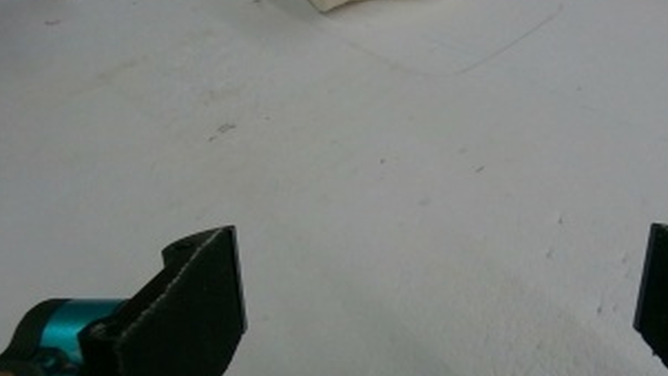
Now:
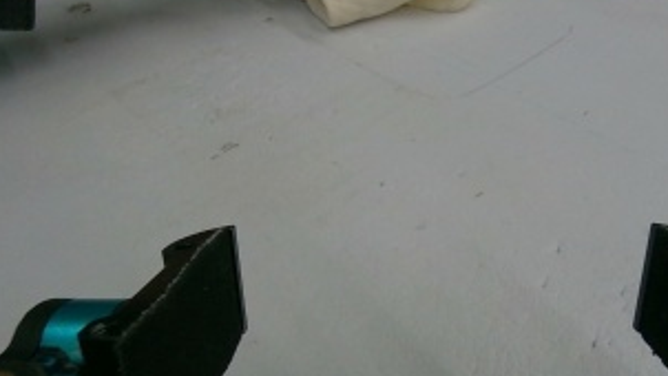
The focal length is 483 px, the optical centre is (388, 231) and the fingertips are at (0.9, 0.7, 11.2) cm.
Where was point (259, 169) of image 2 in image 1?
[257, 150]
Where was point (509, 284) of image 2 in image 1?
[514, 255]
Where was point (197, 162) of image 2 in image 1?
[195, 144]
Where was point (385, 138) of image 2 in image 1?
[384, 116]
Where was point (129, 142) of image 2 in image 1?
[122, 125]
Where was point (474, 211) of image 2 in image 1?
[475, 185]
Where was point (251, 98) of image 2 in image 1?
[244, 79]
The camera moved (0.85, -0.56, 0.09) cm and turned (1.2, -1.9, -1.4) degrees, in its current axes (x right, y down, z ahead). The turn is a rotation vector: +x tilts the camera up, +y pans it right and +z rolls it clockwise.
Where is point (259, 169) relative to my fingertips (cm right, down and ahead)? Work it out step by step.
Match in image 1: (257, 150)
Lens distortion: small, but the point shifts too little to triangulate reliably
Depth: about 23.0 cm
Right of the camera = (x - centre x) * depth / focal length = (259 - 388) * 23.0 / 483 = -6.1 cm
Down from the camera = (y - centre y) * depth / focal length = (169 - 231) * 23.0 / 483 = -3.0 cm
From the fingertips = (right, down, depth) - fingertips = (-6.1, -3.0, 23.0) - (0.9, 0.7, 11.2) = (-7.0, -3.7, 11.8) cm
Between the fingers? no
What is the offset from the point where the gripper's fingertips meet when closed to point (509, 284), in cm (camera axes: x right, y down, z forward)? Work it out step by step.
Match in image 1: (514, 255)
Lens distortion: small
Corrected for the turn = (514, 255) rotated by (-1.2, 1.9, 1.4) degrees = (531, 269)
Parallax in x = 531 - 509 = 22 px
Pixels from centre = 531 - 388 = 143 px
Depth = (focal length * move right - pixels from centre * move ahead) / parallax = (483 * 0.85 - 143 * 0.09) / 22 = (410.55 - 12.87) / 22 = 397.68 / 22 = 18.1 cm
Right of the camera = (x - centre x) * depth / focal length = (509 - 388) * 18.1 / 483 = 4.5 cm
Down from the camera = (y - centre y) * depth / focal length = (284 - 231) * 18.1 / 483 = 2.0 cm
From the fingertips = (right, down, depth) - fingertips = (4.5, 2.0, 18.1) - (0.9, 0.7, 11.2) = (3.6, 1.3, 6.9) cm
Between the fingers? no
